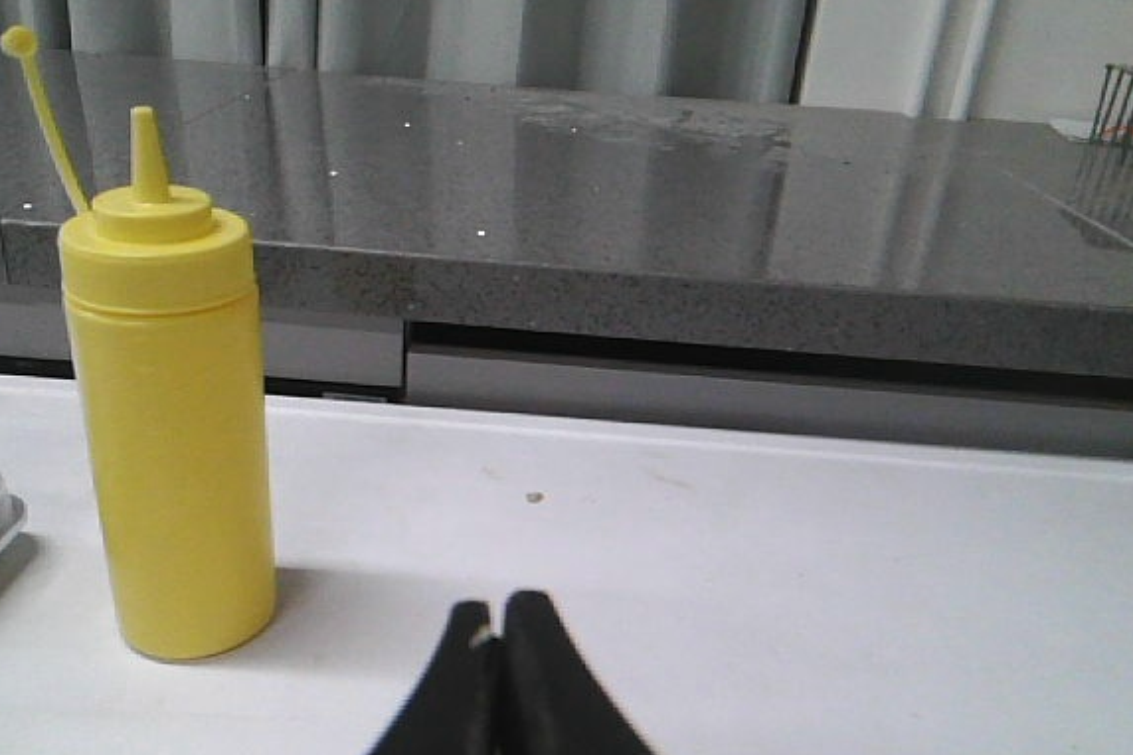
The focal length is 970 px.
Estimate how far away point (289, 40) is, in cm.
108.5
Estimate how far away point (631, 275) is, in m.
0.531
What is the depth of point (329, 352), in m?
0.586
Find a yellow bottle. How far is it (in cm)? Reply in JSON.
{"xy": [161, 299], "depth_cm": 30.6}
